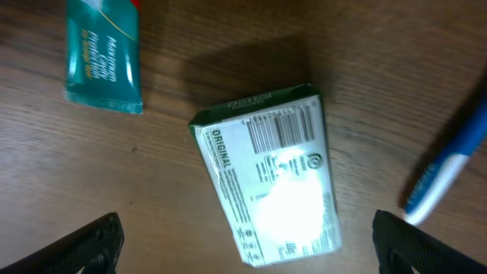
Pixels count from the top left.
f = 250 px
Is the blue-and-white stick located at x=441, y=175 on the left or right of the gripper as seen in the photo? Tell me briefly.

The blue-and-white stick located at x=441, y=175? right.

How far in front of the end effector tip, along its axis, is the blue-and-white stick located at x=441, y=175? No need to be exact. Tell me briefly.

Still 3 cm.

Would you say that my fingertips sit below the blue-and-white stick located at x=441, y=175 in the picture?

Yes.

